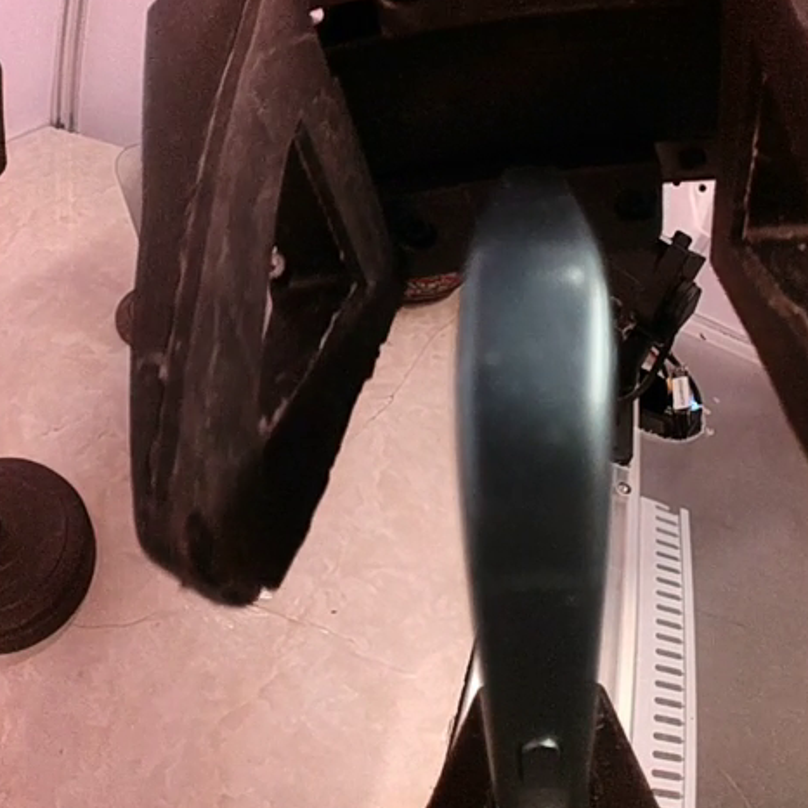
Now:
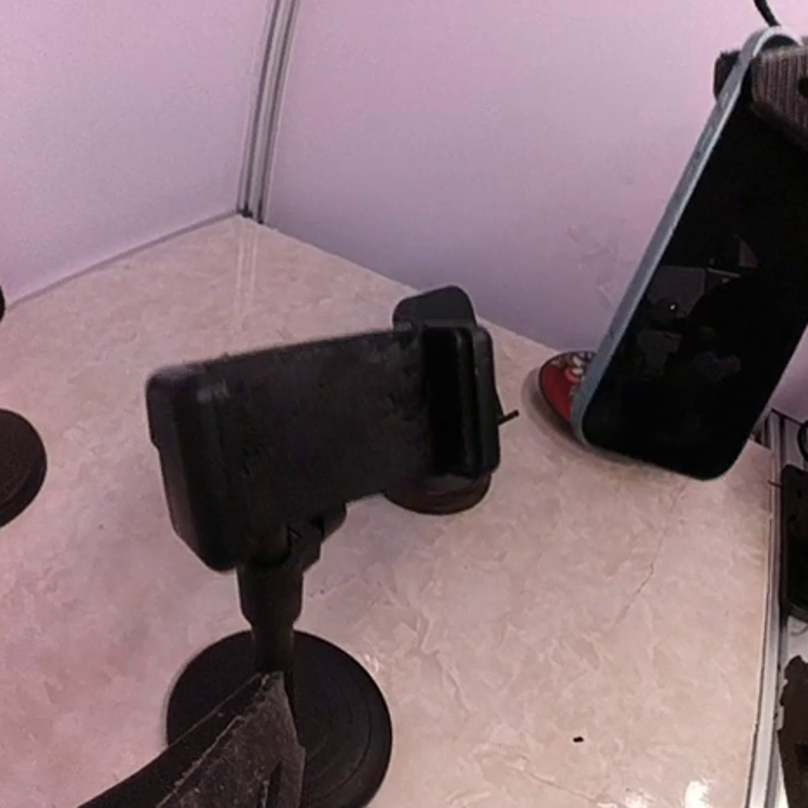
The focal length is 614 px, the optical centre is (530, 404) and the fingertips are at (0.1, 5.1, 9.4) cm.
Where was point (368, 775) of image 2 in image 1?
[62, 587]
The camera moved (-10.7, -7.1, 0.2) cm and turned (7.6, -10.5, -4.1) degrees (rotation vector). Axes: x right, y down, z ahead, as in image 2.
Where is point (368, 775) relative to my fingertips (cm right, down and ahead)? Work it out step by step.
Same point in image 1: (62, 587)
Lens distortion: too large to triangulate
Estimated depth ≈ 24.2 cm
Right of the camera ≈ -7.5 cm
Down from the camera ≈ 17.2 cm
Offset = (right, down, depth) − fingertips = (-7.5, 17.2, 24.2) − (0.1, 5.1, 9.4) = (-7.6, 12.1, 14.8) cm
Between the fingers? no
